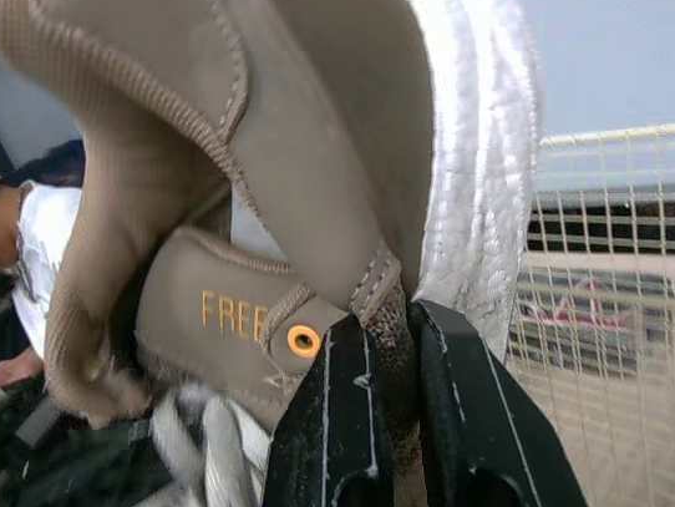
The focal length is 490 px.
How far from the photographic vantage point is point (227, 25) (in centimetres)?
8.4

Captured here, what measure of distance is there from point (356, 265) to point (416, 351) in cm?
1.9

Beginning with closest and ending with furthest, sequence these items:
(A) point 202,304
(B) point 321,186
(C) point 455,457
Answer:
(C) point 455,457, (B) point 321,186, (A) point 202,304

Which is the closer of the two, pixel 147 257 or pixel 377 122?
pixel 377 122

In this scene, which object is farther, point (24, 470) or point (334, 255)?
point (24, 470)

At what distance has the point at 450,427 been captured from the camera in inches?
2.52

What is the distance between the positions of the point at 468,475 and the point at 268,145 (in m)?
0.060

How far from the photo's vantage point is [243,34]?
0.276 ft

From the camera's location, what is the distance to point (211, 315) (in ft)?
0.394

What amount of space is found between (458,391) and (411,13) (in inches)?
2.78

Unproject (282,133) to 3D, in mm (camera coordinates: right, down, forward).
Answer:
(-10, -20, 85)

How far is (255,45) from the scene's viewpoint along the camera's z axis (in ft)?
0.276

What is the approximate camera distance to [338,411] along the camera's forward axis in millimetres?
65

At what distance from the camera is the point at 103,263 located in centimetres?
12.3

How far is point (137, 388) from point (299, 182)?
0.266 feet

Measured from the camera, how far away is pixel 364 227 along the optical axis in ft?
0.273

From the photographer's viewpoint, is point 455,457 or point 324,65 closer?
point 455,457

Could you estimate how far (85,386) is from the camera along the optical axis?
0.124 m

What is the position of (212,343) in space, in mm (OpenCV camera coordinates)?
(-31, 22, 121)

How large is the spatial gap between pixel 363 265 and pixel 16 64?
0.075m

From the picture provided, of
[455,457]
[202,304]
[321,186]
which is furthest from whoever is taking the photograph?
[202,304]

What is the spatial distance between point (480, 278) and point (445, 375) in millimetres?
38

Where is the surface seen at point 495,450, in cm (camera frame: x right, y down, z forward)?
(2.0, 2.5, 6.0)
